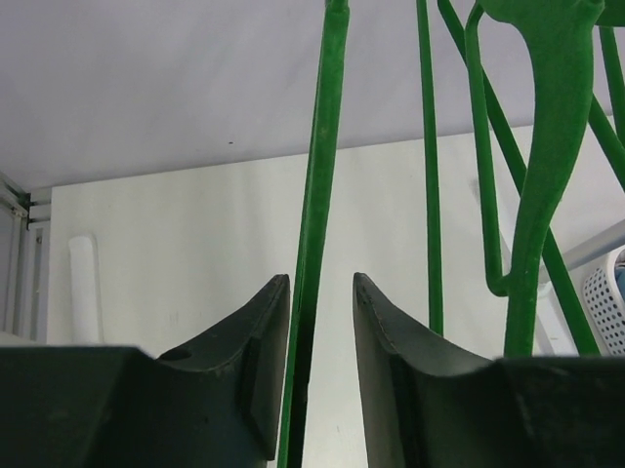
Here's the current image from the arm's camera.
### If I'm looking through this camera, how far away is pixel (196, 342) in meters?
0.082 m

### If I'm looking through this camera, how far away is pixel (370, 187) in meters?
0.644 m

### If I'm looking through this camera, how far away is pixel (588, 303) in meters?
0.583 m

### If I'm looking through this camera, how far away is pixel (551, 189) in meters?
0.121 m

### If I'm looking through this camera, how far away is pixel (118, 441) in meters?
0.032 m

